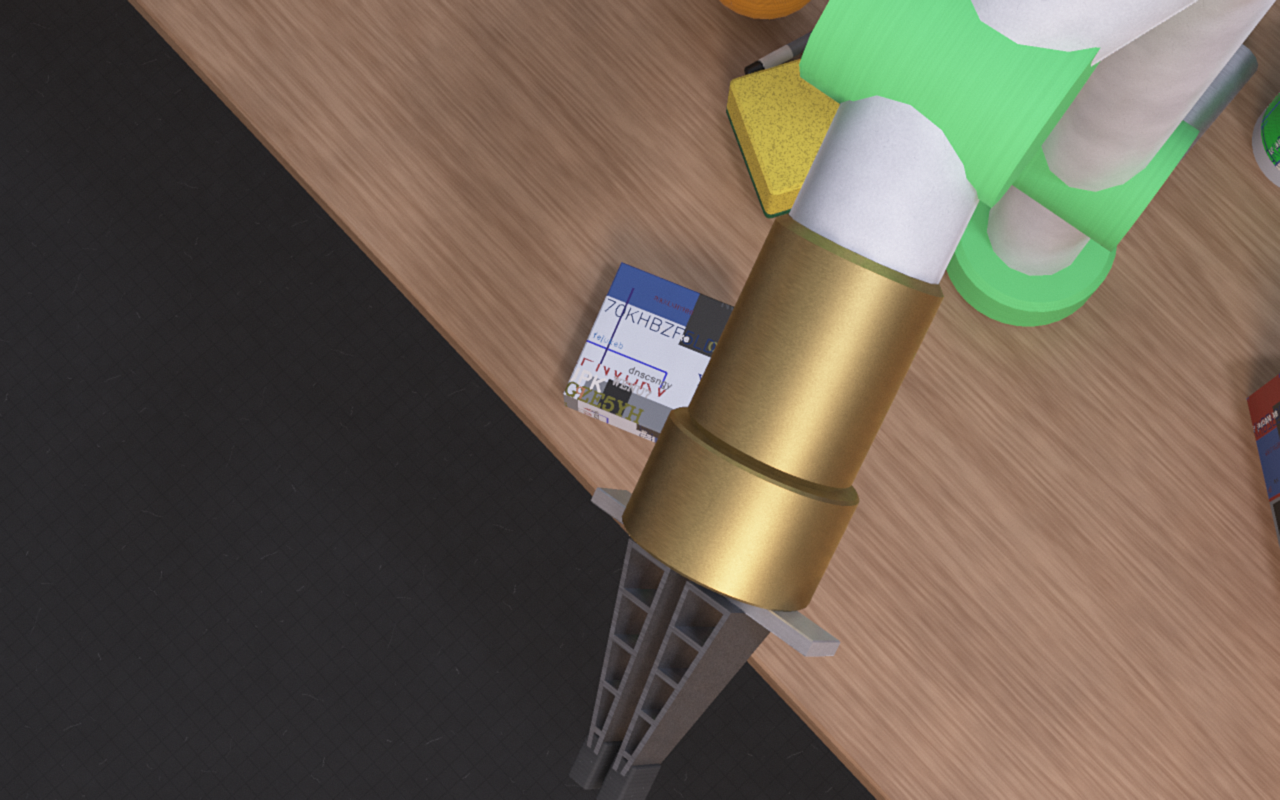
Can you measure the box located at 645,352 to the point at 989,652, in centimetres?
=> approximately 24 cm
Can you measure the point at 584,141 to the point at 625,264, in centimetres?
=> approximately 9 cm
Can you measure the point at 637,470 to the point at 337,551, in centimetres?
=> approximately 100 cm
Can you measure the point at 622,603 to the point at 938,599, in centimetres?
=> approximately 38 cm
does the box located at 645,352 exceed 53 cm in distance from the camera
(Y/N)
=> Y
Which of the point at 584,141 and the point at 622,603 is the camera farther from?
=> the point at 584,141
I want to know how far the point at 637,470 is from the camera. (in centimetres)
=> approximately 98 cm
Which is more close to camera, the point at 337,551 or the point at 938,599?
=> the point at 938,599
